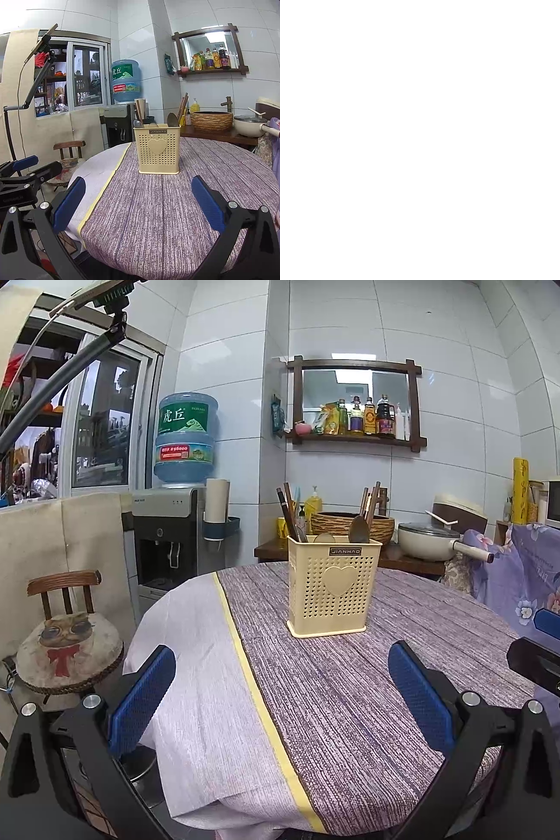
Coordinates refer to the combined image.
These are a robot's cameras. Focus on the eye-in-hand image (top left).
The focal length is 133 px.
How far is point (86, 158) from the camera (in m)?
1.150
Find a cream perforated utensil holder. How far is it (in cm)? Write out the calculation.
Location: (157, 149)
Opposite edges: (137, 148), (178, 149)
Size in the image = √((178 − 137)² + (149 − 148)²) = 41 px
True size ≈ 12.9 cm
Depth = focal length × true size / size in the image = 133 × 12.9 / 41 = 41.8 cm
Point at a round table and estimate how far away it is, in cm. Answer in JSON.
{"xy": [159, 210], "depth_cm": 25.8}
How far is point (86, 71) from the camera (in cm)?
114.0
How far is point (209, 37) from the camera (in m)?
0.924
